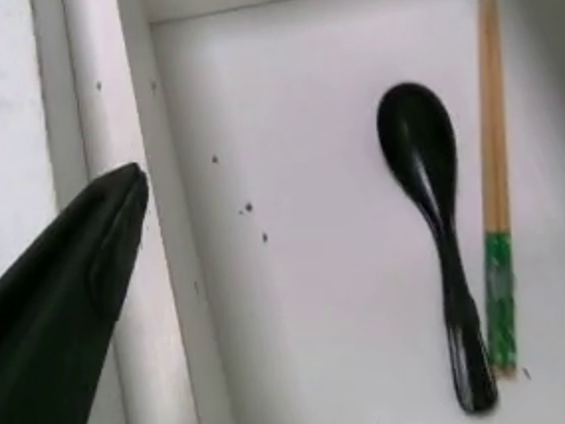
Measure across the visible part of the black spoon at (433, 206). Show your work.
Actual span ≈ 16.8 cm
Edges: (403, 83), (485, 413)
Apparent span = √((485 - 403)² + (413 - 83)²) = 340 px
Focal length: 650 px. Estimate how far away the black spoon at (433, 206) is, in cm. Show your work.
Distance = focal length × actual span / apparent span = 650 × 16.8 / 340 = 32.1 cm
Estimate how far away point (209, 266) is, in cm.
32.6
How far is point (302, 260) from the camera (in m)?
0.325
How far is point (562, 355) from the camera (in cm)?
30.3
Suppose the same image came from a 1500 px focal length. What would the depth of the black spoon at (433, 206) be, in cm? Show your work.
Distance = focal length × actual span / apparent span = 1500 × 16.8 / 340 = 74.1 cm
